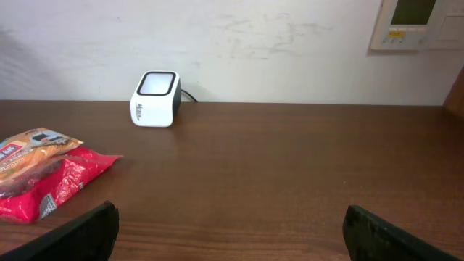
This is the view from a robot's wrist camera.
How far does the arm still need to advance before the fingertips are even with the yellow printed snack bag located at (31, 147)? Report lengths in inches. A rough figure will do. About 10 inches along the axis.
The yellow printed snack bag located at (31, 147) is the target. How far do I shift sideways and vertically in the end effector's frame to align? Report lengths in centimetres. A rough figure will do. It's 31 centimetres to the left and 10 centimetres down.
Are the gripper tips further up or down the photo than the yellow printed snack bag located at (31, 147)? In the photo, the gripper tips appear further down.
